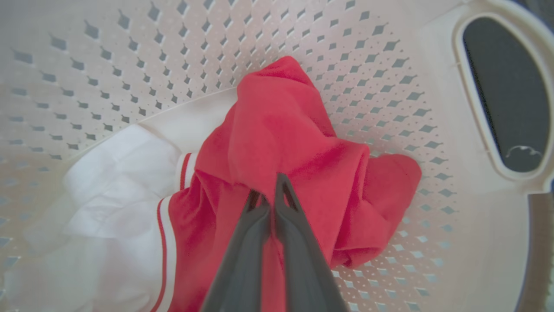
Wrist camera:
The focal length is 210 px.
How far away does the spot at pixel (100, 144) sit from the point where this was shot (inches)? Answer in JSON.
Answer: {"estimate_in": 5.8}
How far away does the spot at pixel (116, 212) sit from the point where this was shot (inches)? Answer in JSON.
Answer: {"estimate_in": 6.2}
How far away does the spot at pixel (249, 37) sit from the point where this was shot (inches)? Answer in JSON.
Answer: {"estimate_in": 5.0}
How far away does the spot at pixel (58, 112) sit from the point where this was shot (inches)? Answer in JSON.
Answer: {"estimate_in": 4.0}
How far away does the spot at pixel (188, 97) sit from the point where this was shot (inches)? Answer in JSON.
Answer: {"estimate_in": 6.5}
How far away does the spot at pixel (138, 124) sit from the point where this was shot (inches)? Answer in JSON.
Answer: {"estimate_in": 6.2}
